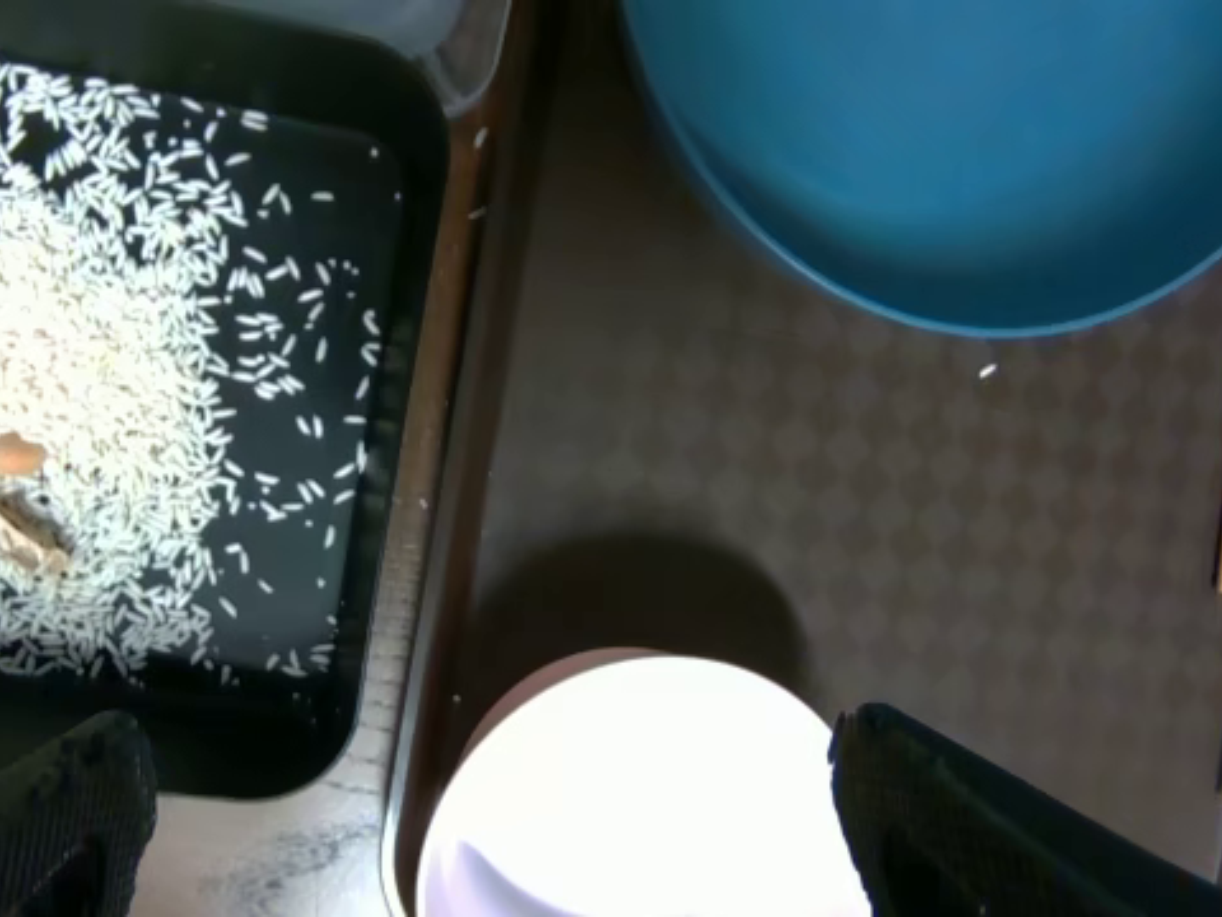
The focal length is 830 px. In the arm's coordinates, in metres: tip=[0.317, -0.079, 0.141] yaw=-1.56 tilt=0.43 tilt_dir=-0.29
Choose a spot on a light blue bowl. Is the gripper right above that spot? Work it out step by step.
Light blue bowl: pixel (999, 161)
Where the gripper would land: (415, 553)
Offset right in the image ≈ 0.177 m
Offset up in the image ≈ 0.119 m
Image right, in the arm's axes = (cos(yaw), sin(yaw)) = (cos(-1.56), sin(-1.56)) = (0.011, -1.000)
Image up, in the arm's axes = (-sin(yaw), cos(yaw)) = (1.000, 0.011)
Move = offset right · image right + offset up · image up = 0.177 · (0.011, -1.000) + 0.119 · (1.000, 0.011) = (0.121, -0.176) m
Target = tip + move = (0.317, -0.079) + (0.121, -0.176) = (0.438, -0.255) m
Distance to move = √(0.121² + (-0.176)²) = 0.214 m
Lined up (within 0.02 m)? 0.214 ≥ 0.02, so no
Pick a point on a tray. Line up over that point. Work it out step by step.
Tray: pixel (245, 724)
Where the gripper would land: (415, 553)
Offset right in the image ≈ -0.049 m
Offset up in the image ≈ -0.048 m
Image right, in the arm's axes = (cos(yaw), sin(yaw)) = (cos(-1.56), sin(-1.56)) = (0.011, -1.000)
Image up, in the arm's axes = (-sin(yaw), cos(yaw)) = (1.000, 0.011)
Move = offset right · image right + offset up · image up = -0.049 · (0.011, -1.000) + (-0.048) · (1.000, 0.011) = (-0.049, 0.048) m
Target = tip + move = (0.317, -0.079) + (-0.049, 0.048) = (0.268, -0.031) m
Distance to move = √((-0.049)² + 0.048²) = 0.069 m
Already lined up (within 0.02 m)? 0.069 ≥ 0.02, so no
